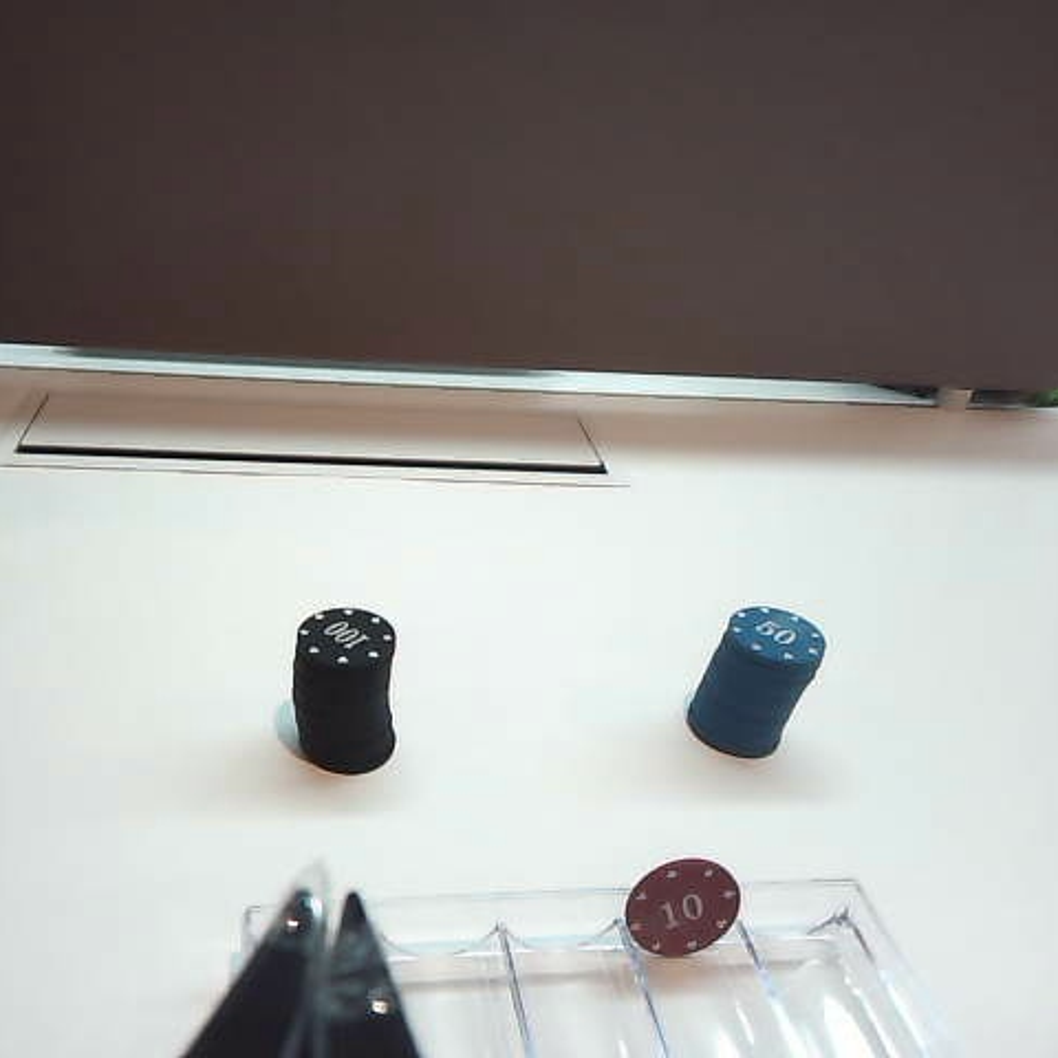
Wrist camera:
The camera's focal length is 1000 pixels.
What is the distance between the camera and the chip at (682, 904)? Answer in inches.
It's roughly 12.6 in from the lens.
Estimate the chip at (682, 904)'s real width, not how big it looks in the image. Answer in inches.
About 1.5 in.
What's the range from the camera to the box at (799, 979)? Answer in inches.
It's about 12.9 in away.
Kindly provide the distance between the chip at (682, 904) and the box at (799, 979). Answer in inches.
Around 1.9 in, point to point.
